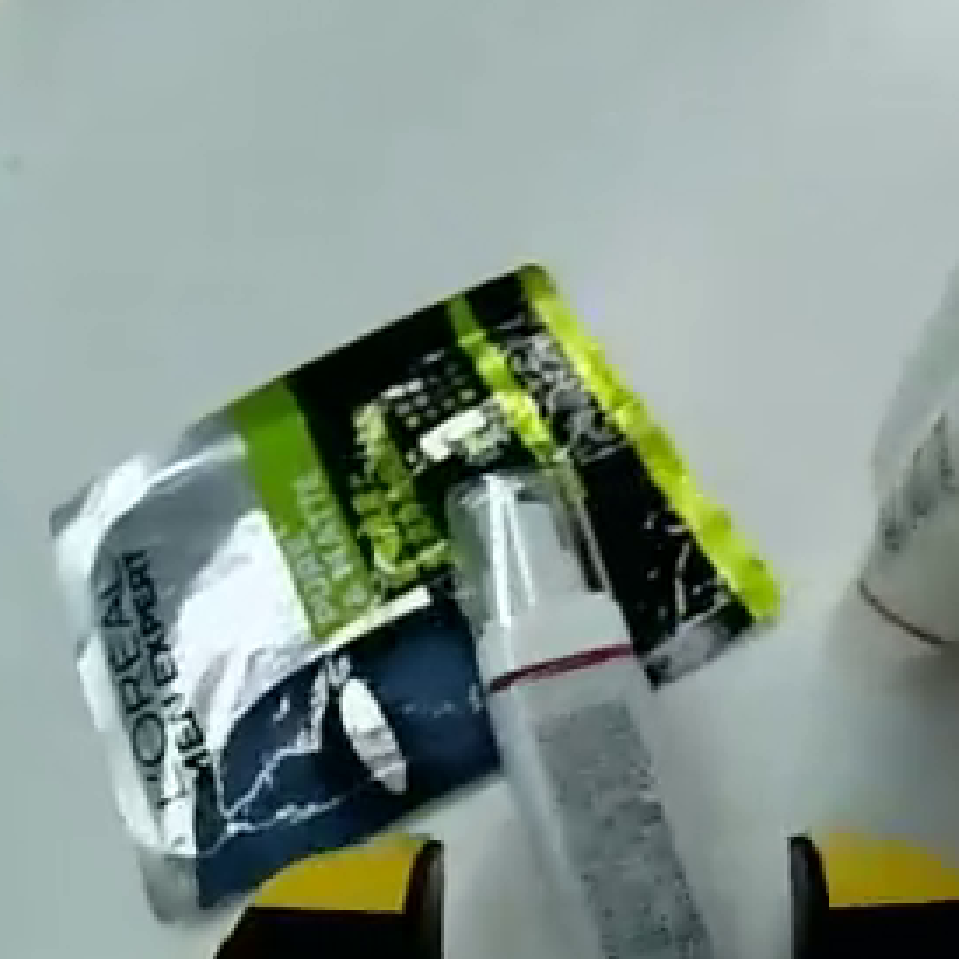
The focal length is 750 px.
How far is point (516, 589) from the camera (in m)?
0.137
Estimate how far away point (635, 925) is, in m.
0.109
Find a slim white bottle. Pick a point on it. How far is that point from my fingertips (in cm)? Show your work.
Where the fingertips would meet: pixel (578, 813), depth ≈ 12.4 cm
Slim white bottle: pixel (565, 677), depth ≈ 12.6 cm
Ahead = object depth - fingertip depth = 12.6 - 12.4 = 0.2 cm
Right of the fingertips ≈ -0.2 cm
Down from the fingertips ≈ -2.5 cm
Total distance = sqrt(ahead^2 + right^2 + down^2) = sqrt(0.2^2 + (-0.2)^2 + (-2.5)^2) = 2.5 cm
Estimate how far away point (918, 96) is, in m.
0.265
